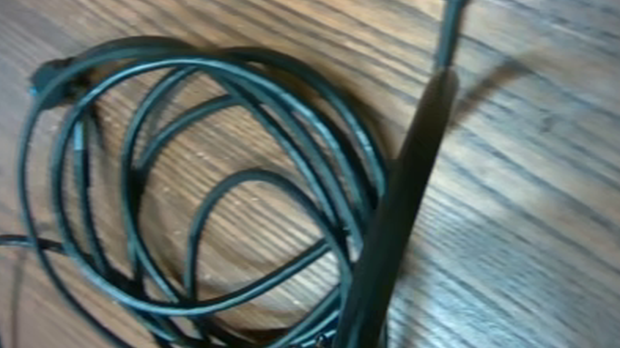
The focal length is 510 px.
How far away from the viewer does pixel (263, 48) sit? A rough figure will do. About 172 millimetres
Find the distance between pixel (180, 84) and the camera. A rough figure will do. About 196 millimetres
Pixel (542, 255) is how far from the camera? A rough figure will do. About 137 millimetres
